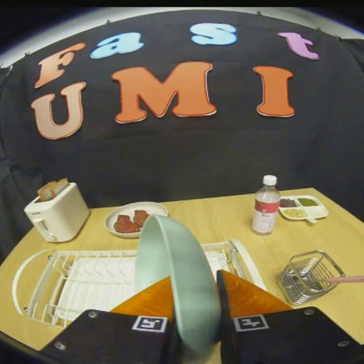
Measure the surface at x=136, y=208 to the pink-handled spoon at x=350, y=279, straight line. Measured point to point, the surface at x=136, y=208 and the pink-handled spoon at x=350, y=279 are 62.6 cm apart.
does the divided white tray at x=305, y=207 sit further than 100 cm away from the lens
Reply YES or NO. NO
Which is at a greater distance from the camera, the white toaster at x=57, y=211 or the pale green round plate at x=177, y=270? Given the white toaster at x=57, y=211 and the pale green round plate at x=177, y=270, the farther one from the lens is the white toaster.
